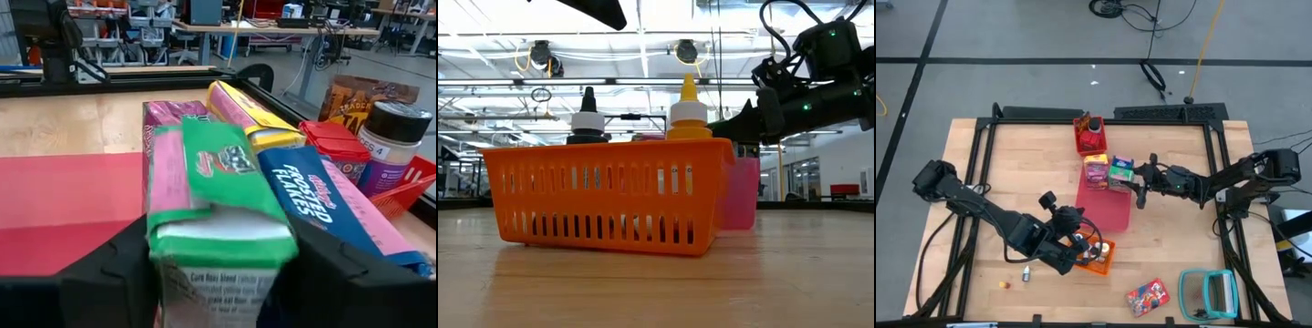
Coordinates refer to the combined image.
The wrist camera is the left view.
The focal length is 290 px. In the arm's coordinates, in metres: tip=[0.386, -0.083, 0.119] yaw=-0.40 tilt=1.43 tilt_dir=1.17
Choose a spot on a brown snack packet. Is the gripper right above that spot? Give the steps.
Brown snack packet: pixel (361, 98)
Where the gripper would land: (214, 214)
Gap right in the picture ≈ 0.162 m
Gap up in the picture ≈ 0.199 m
Picture right, in the arm's axes = (cos(yaw), sin(yaw)) = (cos(-0.40), sin(-0.40)) = (0.921, -0.389)
Picture up, in the arm's axes = (-sin(yaw), cos(yaw)) = (0.389, 0.921)
Move = gap right * picture right + gap up * picture up = 0.162 * (0.921, -0.389) + 0.199 * (0.389, 0.921) = (0.227, 0.120) m
Goal = tip + move = (0.386, -0.083) + (0.227, 0.120) = (0.613, 0.037) m
Length of the move = sqrt(0.227^2 + 0.120^2) = 0.257 m
Lined up (within 0.02 m)? 0.257 >= 0.02, so no
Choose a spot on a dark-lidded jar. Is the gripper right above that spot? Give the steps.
Dark-lidded jar: pixel (395, 132)
Where the gripper would land: (214, 214)
Gap right in the picture ≈ 0.162 m
Gap up in the picture ≈ 0.137 m
Picture right, in the arm's axes = (cos(yaw), sin(yaw)) = (cos(-0.40), sin(-0.40)) = (0.921, -0.389)
Picture up, in the arm's axes = (-sin(yaw), cos(yaw)) = (0.389, 0.921)
Move = gap right * picture right + gap up * picture up = 0.162 * (0.921, -0.389) + 0.137 * (0.389, 0.921) = (0.202, 0.063) m
Goal = tip + move = (0.386, -0.083) + (0.202, 0.063) = (0.588, -0.020) m
Length of the move = sqrt(0.202^2 + 0.063^2) = 0.212 m
Lined up (within 0.02 m)? 0.212 >= 0.02, so no
